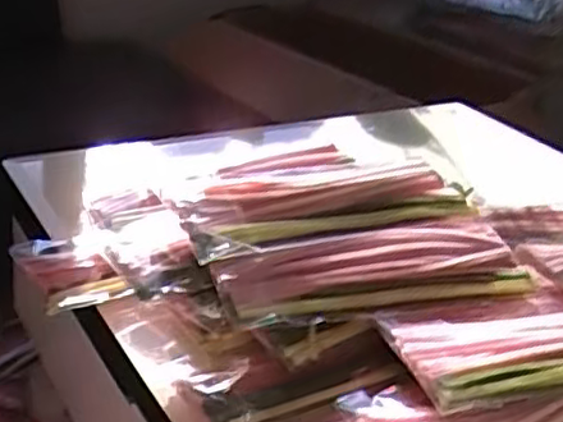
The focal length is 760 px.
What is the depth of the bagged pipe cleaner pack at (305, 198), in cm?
68.4
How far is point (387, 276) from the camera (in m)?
0.616
